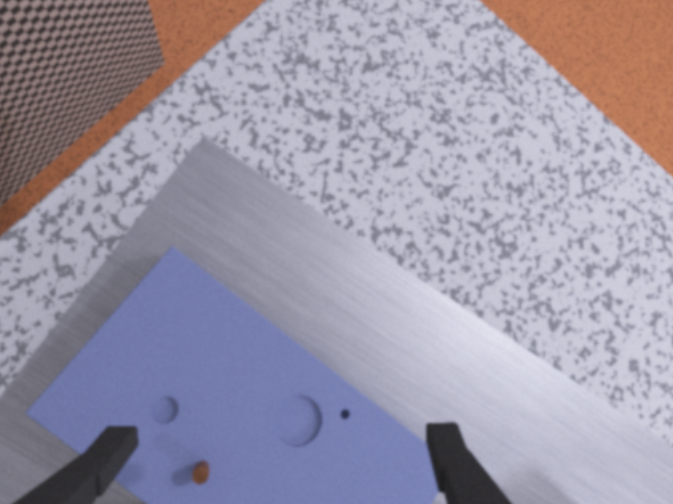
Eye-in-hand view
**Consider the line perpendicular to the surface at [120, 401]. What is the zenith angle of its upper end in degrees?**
0

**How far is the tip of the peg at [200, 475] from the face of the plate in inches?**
0.4

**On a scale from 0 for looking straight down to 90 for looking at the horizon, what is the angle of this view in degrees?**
13

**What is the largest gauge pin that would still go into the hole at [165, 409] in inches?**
0.5

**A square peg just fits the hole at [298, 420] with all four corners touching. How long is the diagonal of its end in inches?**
1.0

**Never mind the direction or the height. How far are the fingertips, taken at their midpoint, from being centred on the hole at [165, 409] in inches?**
1.9

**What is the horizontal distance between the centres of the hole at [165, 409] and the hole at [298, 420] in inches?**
2.6

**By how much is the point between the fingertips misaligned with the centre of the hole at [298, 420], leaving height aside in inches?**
0.9

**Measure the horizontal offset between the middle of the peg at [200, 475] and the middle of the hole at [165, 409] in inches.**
1.3

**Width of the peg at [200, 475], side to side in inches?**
0.3

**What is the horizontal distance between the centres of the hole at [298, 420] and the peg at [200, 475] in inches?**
2.0

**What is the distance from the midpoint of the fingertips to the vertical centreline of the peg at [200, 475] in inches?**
1.8

